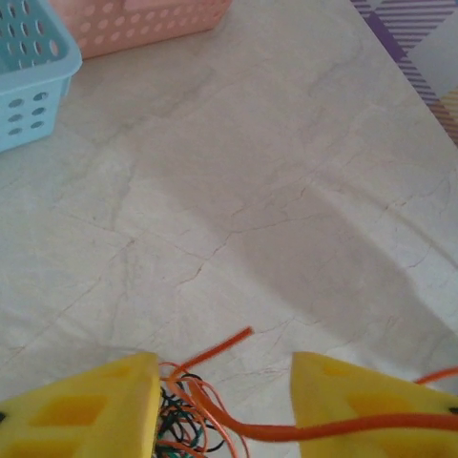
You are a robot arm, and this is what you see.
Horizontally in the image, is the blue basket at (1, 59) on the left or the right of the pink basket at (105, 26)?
left
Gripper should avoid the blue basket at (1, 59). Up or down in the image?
down
